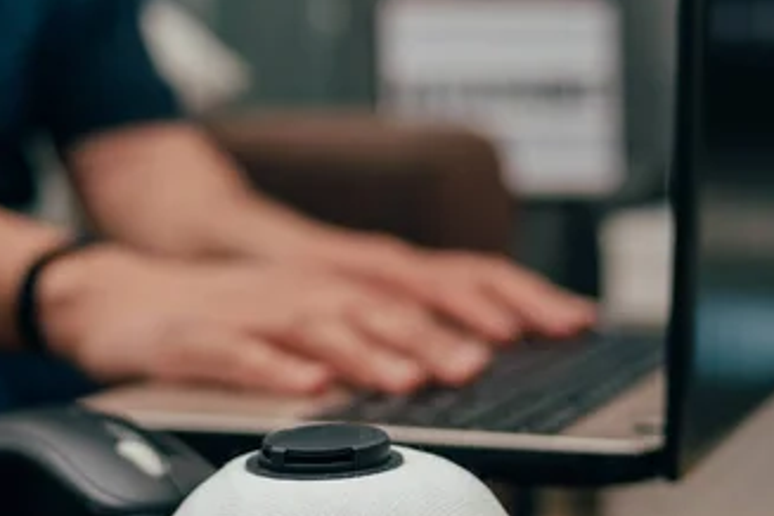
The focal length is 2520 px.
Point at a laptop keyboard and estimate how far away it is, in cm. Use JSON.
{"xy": [521, 389], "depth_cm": 99.3}
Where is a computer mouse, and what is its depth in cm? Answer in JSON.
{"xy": [74, 476], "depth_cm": 85.5}
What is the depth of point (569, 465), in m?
0.870
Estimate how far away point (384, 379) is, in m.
0.992
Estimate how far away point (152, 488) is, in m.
0.845
